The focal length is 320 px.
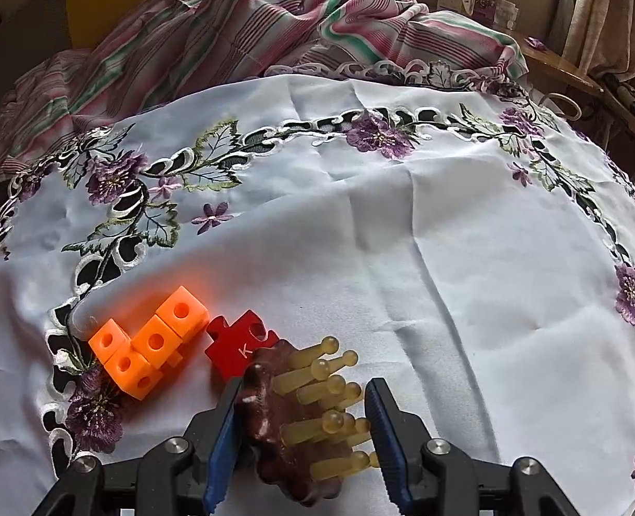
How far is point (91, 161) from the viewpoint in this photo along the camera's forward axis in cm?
25.5

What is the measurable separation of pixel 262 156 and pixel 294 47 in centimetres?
23.2

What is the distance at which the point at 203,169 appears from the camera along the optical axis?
9.42 inches

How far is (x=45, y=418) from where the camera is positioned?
0.384 feet

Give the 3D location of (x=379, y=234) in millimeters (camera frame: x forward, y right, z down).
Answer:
(199, 39, -15)

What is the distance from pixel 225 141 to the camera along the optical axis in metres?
0.26

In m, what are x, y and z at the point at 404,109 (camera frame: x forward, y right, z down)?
(0.289, 0.087, -0.152)

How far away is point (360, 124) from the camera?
0.27 metres

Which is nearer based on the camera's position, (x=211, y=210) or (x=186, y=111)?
(x=211, y=210)

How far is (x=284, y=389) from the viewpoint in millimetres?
100

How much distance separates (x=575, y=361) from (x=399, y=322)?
0.13 meters

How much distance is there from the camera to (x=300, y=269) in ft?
0.60

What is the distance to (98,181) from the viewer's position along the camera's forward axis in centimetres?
23.9

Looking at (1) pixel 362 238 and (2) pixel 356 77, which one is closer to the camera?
(1) pixel 362 238

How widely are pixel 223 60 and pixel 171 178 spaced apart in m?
0.26

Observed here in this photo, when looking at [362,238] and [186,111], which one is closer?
[362,238]

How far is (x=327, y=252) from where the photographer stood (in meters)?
0.19

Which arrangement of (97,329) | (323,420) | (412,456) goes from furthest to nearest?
(97,329)
(323,420)
(412,456)

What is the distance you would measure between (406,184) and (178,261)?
5.92 inches

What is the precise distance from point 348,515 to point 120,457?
11.7cm

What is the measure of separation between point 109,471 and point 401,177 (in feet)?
0.70

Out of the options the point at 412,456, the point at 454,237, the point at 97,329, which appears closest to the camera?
the point at 412,456

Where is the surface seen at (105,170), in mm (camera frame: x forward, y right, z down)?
(247, -199, -90)
